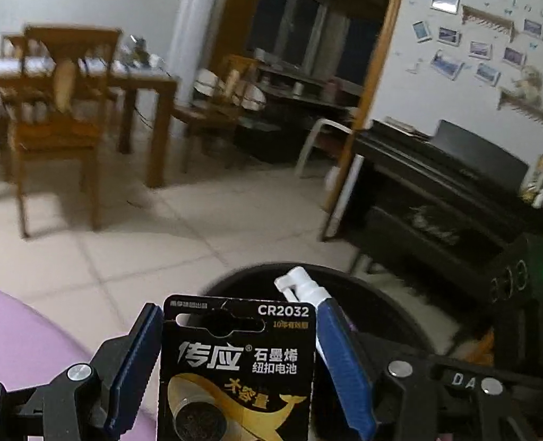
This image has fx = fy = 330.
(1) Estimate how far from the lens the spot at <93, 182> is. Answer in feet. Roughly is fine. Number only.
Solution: 5
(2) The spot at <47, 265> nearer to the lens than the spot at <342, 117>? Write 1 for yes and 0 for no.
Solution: 1
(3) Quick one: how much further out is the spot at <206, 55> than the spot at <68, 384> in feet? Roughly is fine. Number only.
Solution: 11
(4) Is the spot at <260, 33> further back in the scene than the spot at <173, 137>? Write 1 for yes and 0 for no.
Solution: 1
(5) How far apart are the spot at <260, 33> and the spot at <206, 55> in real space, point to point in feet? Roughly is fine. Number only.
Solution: 3
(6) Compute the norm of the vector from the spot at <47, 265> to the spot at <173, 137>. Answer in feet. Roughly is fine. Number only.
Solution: 8
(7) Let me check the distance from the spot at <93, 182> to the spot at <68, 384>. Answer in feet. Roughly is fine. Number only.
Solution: 5
